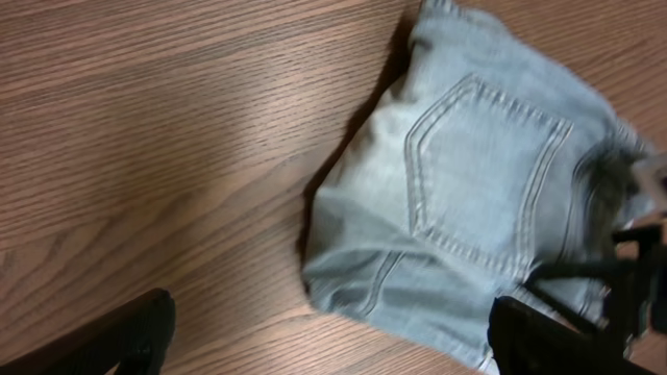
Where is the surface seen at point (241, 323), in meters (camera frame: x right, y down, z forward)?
(-0.075, 0.108, 0.270)

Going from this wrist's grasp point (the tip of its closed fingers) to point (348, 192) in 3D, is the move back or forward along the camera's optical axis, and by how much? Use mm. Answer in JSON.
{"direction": "forward", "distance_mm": 169}

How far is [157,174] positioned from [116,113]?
0.05 m

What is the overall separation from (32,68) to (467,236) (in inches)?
13.36

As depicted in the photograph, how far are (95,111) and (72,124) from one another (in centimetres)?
1.6

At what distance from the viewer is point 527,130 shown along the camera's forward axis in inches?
11.70

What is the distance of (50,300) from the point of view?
0.23m

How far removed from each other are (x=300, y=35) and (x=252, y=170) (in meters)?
0.11

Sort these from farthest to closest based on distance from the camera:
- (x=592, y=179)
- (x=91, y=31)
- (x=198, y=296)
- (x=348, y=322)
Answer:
(x=592, y=179)
(x=348, y=322)
(x=198, y=296)
(x=91, y=31)

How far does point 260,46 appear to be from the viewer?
0.24 metres

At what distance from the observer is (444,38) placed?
0.26 m

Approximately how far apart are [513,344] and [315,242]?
193 millimetres

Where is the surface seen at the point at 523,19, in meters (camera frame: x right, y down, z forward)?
(0.166, -0.149, 0.294)

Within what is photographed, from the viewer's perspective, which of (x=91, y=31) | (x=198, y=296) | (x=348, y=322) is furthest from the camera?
(x=348, y=322)

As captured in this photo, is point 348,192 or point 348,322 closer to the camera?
point 348,192

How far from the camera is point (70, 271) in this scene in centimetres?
23.3

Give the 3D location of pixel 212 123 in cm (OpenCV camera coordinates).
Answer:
(-8.8, -4.7, 24.2)

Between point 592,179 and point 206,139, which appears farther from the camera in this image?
point 592,179

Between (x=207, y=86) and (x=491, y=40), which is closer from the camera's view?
(x=207, y=86)

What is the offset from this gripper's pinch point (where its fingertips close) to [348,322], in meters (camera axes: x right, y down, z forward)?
(0.013, 0.083, 0.200)

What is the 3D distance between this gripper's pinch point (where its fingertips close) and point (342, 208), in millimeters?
171

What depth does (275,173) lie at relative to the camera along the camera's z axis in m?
0.26

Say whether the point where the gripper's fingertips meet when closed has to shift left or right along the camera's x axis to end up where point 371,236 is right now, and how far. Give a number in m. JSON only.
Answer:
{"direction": "right", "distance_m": 0.030}

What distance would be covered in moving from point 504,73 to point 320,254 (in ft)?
0.70

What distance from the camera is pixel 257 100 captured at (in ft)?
0.81

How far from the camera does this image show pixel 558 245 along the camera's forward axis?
0.32 m

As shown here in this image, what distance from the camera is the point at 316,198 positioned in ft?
0.87
